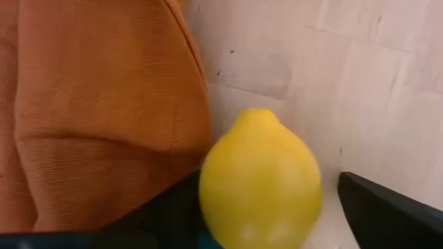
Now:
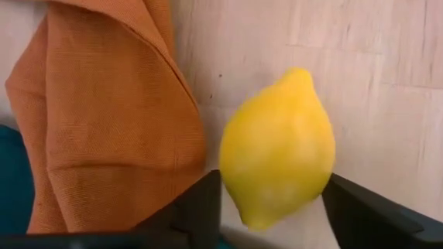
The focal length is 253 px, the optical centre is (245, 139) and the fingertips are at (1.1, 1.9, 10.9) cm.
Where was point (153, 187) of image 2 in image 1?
[145, 170]
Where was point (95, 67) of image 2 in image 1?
[85, 19]
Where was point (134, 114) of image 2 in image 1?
[128, 82]
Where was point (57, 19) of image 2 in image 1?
out of view
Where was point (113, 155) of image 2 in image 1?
[98, 127]
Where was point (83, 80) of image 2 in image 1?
[68, 32]
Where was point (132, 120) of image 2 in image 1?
[125, 89]
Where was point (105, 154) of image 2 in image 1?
[89, 125]
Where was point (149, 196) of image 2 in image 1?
[139, 179]
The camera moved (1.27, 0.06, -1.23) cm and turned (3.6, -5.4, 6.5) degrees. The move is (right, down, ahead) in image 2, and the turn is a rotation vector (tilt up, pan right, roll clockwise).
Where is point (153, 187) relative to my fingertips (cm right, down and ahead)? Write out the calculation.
Match in image 1: (145, 170)
Lens distortion: small
Corrected for the turn = (145, 170) rotated by (-3.6, 5.4, -6.5) degrees = (176, 195)
Shift in x = 176 - 153 = 23 px
Pixels from centre = 176 - 245 = -69 px
Depth = (focal length * move right - pixels from centre * move ahead) / shift = (253 * 1.27 - (-69) * (-1.23)) / 23 = (321.31 - 84.87) / 23 = 236.44 / 23 = 10.3 cm
Right of the camera = (x - centre x) * depth / focal length = (153 - 245) * 10.3 / 253 = -3.7 cm
Down from the camera = (y - centre y) * depth / focal length = (187 - 139) * 10.3 / 253 = 2.0 cm
From the fingertips = (right, down, depth) - fingertips = (-3.7, 2.0, 10.3) - (1.1, 1.9, 10.9) = (-4.8, 0.1, -0.6) cm
Between the fingers? maybe
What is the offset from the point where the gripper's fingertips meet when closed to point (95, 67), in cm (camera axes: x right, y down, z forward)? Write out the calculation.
Match in image 1: (85, 19)
Lens distortion: small
Corrected for the turn = (85, 19) rotated by (-3.6, 5.4, -6.5) degrees = (109, 60)
Shift in x = 109 - 95 = 14 px
Pixels from centre = 109 - 245 = -136 px
Depth = (focal length * move right - pixels from centre * move ahead) / shift = (253 * 1.27 - (-136) * (-1.23)) / 14 = (321.31 - 167.28) / 14 = 154.03 / 14 = 11.0 cm
Right of the camera = (x - centre x) * depth / focal length = (95 - 245) * 11.0 / 253 = -6.5 cm
Down from the camera = (y - centre y) * depth / focal length = (67 - 139) * 11.0 / 253 = -3.1 cm
From the fingertips = (right, down, depth) - fingertips = (-6.5, -3.1, 11.0) - (1.1, 1.9, 10.9) = (-7.6, -5.0, 0.1) cm
Between the fingers? no
